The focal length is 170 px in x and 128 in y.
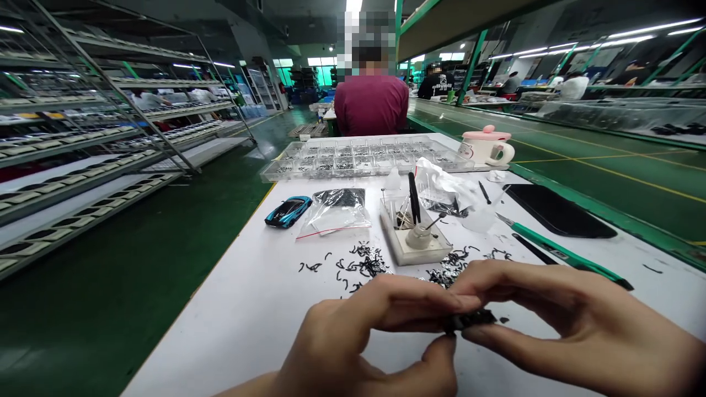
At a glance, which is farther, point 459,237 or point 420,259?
point 459,237

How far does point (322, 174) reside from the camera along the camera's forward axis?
17.30 inches

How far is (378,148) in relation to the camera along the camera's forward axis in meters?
0.600

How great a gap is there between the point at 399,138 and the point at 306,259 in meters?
0.598

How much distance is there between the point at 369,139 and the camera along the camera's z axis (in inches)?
25.04

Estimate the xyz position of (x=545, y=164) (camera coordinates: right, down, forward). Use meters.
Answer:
(0.527, -0.126, 0.496)

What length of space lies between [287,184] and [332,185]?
4.39 inches

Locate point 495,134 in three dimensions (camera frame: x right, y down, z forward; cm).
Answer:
(33.5, -20.9, 43.3)

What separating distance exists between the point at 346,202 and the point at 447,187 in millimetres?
184

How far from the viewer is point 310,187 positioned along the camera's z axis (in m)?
0.407

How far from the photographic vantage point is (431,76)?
7.618 feet

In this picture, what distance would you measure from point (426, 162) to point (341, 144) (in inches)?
15.96

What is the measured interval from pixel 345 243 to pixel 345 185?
0.200 metres

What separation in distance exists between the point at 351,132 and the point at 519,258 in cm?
107.7

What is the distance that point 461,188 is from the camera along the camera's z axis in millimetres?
308

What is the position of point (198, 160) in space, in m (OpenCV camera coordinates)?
(-1.813, -0.565, 1.961)

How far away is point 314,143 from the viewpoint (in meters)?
0.639

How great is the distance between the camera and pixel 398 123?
1026mm

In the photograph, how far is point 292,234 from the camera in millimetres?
280
